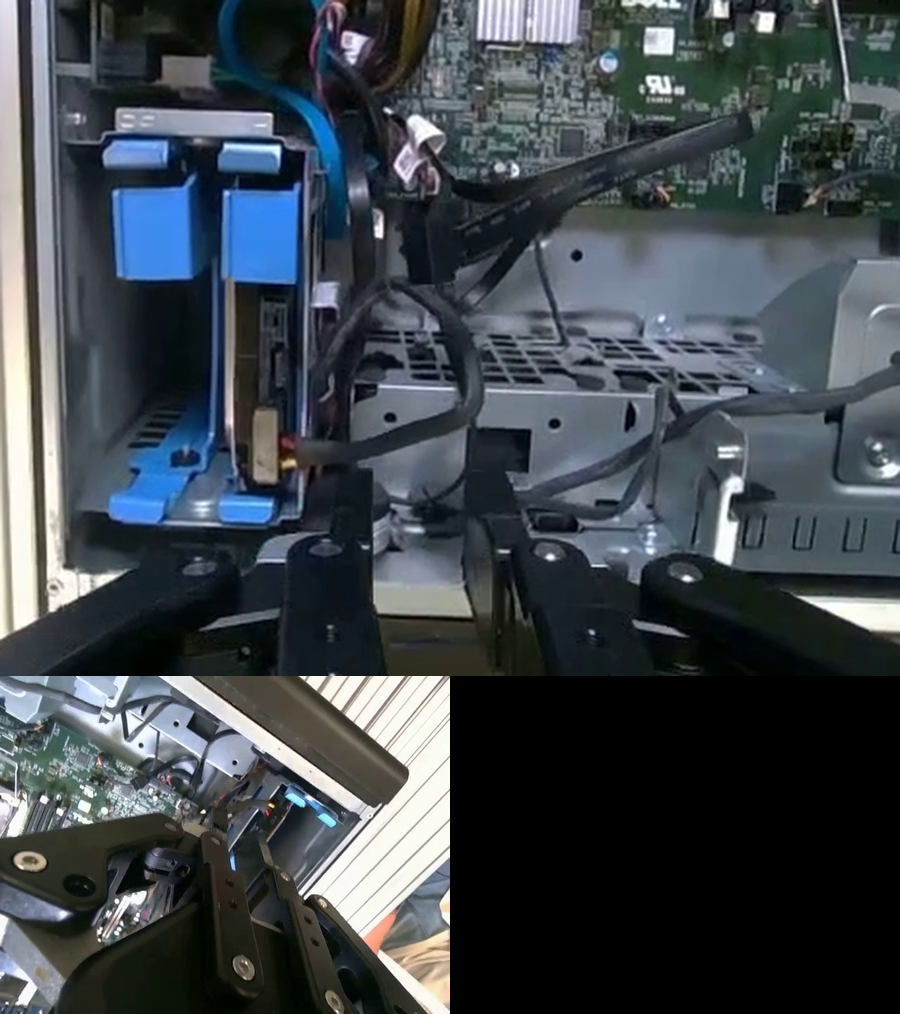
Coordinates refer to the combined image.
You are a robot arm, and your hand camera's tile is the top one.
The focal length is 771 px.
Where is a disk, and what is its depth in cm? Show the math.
Pixel: (257, 410)
Edge pixels: (256, 481), (259, 286)
Size in the image = √((259 - 256)² + (481 - 286)²) = 195 px
True size ≈ 5.7 cm
Depth = focal length × true size / size in the image = 771 × 5.7 / 195 = 22.5 cm
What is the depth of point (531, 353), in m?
0.33
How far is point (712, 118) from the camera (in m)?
0.34
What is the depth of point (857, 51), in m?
0.34
